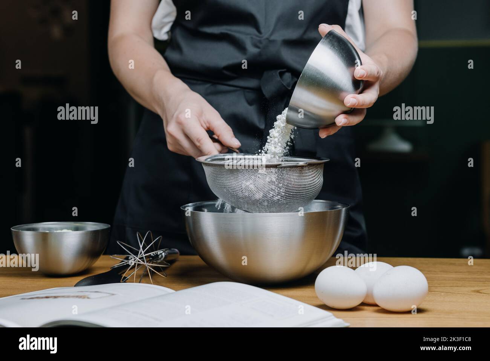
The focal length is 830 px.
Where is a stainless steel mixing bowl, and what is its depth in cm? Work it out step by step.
Location: (266, 239)
Opposite edges: (189, 239), (341, 238)
Size in pixels = sqrt((341 - 189)**2 + (239 - 238)**2) = 152 px
Real size ~ 17.5 cm
Depth = focal length * real size / size in pixels = 830 * 17.5 / 152 = 95.6 cm
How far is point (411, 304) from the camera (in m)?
0.878
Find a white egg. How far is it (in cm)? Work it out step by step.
Location: (400, 289)
Opposite edges: (374, 296), (426, 281)
Size in pixels = sqrt((426 - 374)**2 + (296 - 281)**2) = 54 px
Real size ~ 5.8 cm
Depth = focal length * real size / size in pixels = 830 * 5.8 / 54 = 89.1 cm
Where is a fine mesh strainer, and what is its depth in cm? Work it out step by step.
Location: (264, 181)
Opposite edges: (206, 176), (321, 185)
Size in pixels = sqrt((321 - 206)**2 + (185 - 176)**2) = 115 px
Real size ~ 14.2 cm
Depth = focal length * real size / size in pixels = 830 * 14.2 / 115 = 102.5 cm
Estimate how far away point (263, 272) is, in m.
0.966
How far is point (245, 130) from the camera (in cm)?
127.6
